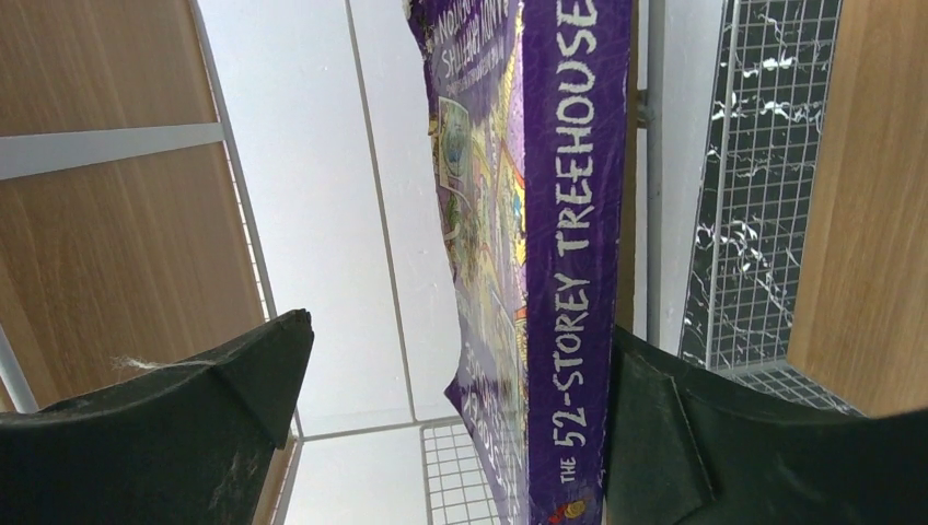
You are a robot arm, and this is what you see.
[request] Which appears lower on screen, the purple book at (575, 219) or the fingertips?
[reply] the fingertips
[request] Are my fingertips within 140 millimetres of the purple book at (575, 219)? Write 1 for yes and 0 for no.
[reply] 1
